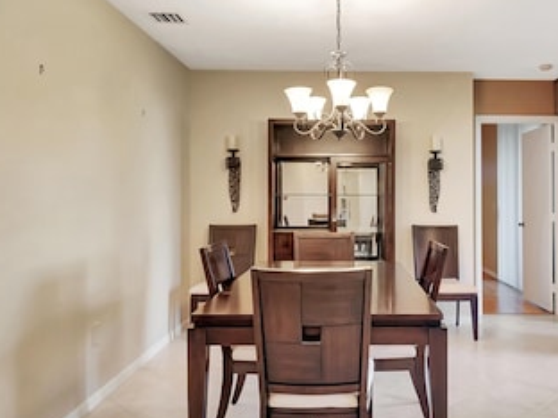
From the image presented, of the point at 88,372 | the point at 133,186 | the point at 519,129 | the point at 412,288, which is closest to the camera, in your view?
the point at 412,288

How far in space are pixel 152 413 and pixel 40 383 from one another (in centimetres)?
69

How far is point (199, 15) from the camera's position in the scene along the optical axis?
3480mm

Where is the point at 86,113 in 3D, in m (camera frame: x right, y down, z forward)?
(-1.09, -0.57, 3.10)

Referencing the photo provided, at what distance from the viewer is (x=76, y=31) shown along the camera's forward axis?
297 centimetres

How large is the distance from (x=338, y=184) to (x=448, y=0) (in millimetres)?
2183

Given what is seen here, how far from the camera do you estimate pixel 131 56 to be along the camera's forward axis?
370 centimetres

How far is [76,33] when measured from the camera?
298cm

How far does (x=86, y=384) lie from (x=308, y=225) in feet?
8.02

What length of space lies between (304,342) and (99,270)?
179 centimetres

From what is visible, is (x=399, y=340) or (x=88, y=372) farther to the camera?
(x=88, y=372)

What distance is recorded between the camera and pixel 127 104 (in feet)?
11.9

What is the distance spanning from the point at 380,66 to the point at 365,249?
1785mm

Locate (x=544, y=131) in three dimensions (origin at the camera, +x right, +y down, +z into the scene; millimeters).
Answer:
(2898, -849, 5047)

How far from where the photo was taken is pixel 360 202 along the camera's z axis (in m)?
4.90

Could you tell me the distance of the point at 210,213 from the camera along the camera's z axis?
5.07 metres

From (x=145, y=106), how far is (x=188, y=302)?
76.3 inches

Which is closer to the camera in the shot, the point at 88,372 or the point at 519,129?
the point at 88,372

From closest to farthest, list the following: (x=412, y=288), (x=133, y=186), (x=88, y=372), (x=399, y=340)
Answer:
(x=399, y=340), (x=412, y=288), (x=88, y=372), (x=133, y=186)

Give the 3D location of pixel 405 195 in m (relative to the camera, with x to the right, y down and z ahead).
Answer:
(1.28, -0.14, 4.86)

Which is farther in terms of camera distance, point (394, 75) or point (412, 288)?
point (394, 75)

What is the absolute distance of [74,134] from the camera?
9.72 feet

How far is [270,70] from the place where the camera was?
4.95 m
